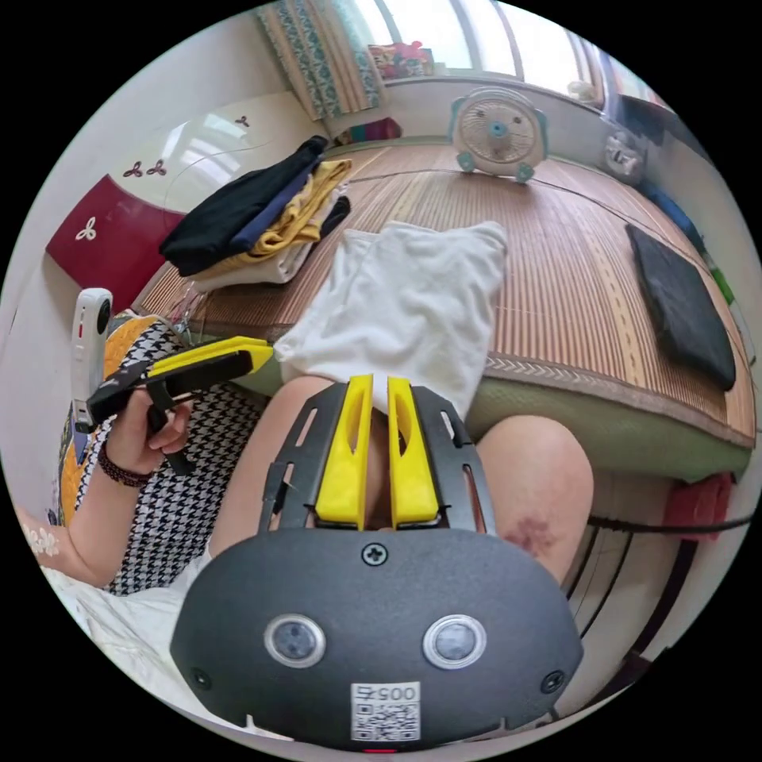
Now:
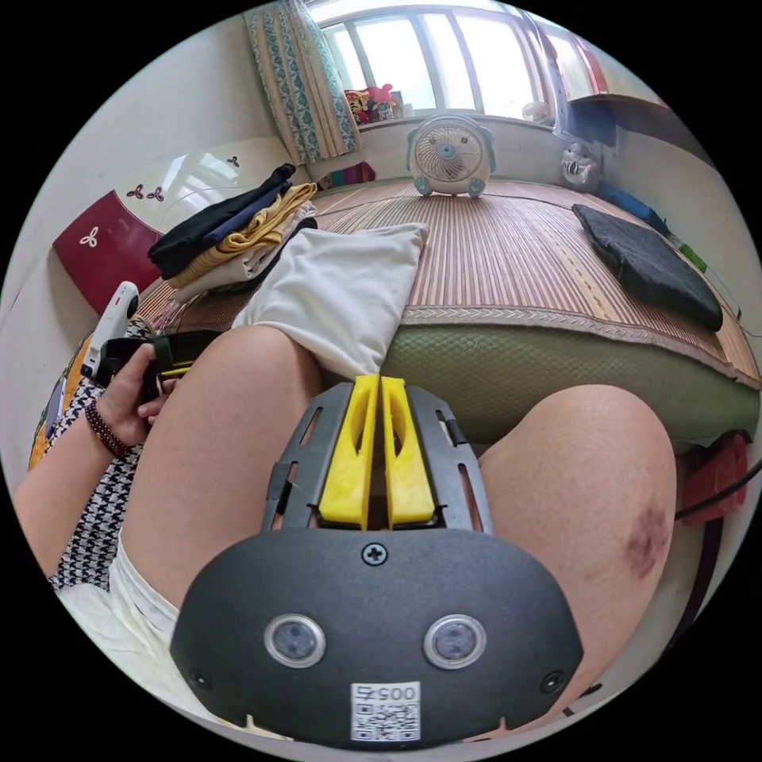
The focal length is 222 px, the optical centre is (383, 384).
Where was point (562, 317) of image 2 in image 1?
[600, 382]
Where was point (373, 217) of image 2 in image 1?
[416, 198]
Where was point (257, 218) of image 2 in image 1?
[291, 211]
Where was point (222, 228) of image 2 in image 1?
[252, 228]
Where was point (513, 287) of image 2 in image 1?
[566, 340]
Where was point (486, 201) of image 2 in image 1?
[536, 191]
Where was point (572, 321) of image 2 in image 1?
[607, 388]
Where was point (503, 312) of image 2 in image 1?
[553, 371]
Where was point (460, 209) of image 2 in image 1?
[510, 202]
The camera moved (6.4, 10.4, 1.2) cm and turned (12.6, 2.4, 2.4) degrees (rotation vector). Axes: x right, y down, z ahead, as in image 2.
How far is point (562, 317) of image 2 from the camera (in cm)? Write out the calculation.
In image 1: (600, 382)
Lens distortion: too large to triangulate
Depth ≈ 19.2 cm
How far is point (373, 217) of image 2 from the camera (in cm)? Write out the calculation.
In image 1: (416, 198)
Lens distortion: too large to triangulate
Depth ≈ 48.6 cm
